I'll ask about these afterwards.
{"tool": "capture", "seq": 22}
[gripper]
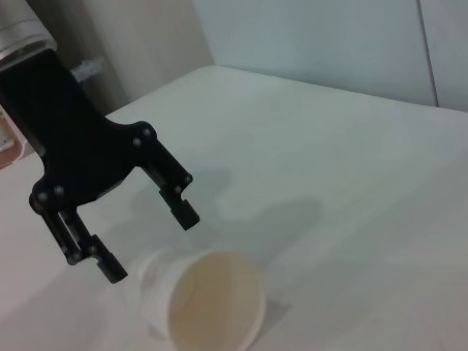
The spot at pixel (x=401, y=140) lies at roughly 23 in from the camera.
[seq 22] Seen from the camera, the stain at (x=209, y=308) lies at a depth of 17 in.
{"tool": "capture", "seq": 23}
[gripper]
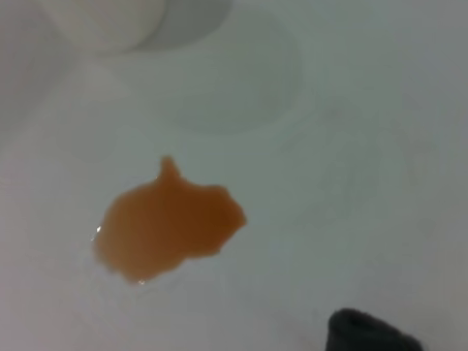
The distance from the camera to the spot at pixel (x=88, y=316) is 10 in.
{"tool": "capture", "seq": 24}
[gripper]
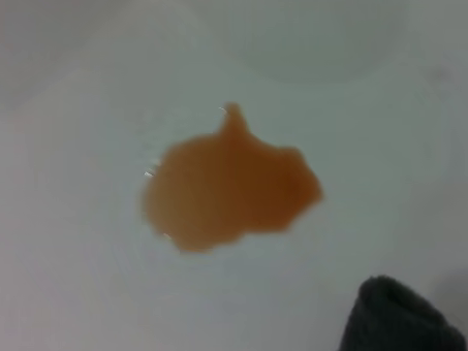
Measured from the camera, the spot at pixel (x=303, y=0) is 10 in away.
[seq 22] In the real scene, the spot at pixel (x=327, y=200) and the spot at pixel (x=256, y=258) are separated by 3 in, point to point.
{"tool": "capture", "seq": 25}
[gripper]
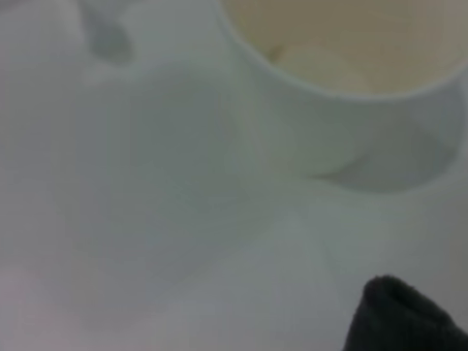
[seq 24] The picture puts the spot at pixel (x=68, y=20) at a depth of 10 in.
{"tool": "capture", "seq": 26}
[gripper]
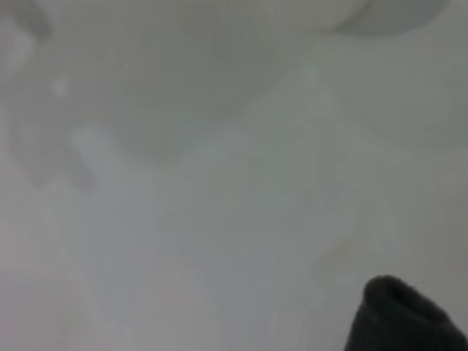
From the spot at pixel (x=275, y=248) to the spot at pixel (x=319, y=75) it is 3 in.
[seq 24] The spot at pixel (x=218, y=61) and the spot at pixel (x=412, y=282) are 4 in apart.
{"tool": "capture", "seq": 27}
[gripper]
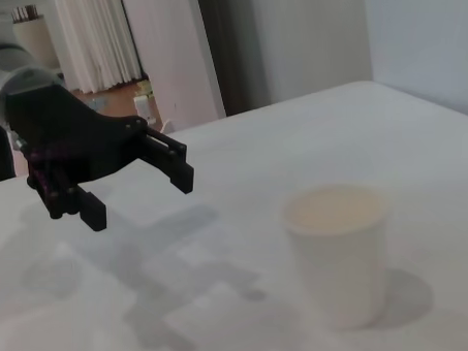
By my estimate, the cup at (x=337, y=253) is 15 in from the camera.
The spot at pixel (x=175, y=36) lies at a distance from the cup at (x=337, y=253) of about 65 in.
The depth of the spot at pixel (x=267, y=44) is 63 in.
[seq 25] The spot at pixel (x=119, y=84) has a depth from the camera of 10 in.
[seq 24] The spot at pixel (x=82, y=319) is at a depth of 9 in.
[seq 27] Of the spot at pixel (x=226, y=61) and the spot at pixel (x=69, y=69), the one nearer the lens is the spot at pixel (x=226, y=61).
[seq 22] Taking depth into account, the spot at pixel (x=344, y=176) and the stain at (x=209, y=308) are 8 in apart.
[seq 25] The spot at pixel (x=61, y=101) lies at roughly 9 in from the camera.
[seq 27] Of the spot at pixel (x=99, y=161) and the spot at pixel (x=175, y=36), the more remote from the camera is the spot at pixel (x=175, y=36).
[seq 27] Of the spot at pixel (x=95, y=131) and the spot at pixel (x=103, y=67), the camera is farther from the spot at pixel (x=103, y=67).
